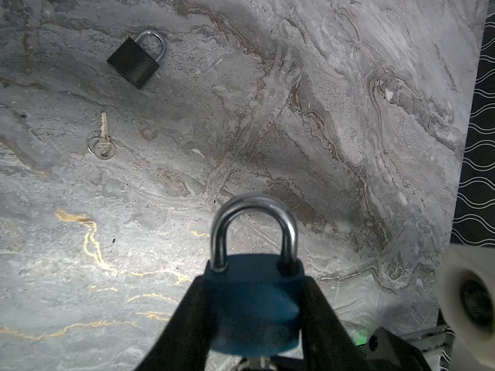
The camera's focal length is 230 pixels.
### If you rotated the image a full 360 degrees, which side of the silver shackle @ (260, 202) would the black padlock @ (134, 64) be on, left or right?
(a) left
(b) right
a

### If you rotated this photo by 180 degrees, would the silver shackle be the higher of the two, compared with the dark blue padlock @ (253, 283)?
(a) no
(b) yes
a

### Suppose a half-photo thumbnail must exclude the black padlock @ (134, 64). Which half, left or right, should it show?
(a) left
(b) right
b

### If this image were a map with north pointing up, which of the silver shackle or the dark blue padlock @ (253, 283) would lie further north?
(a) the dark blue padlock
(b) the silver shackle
b

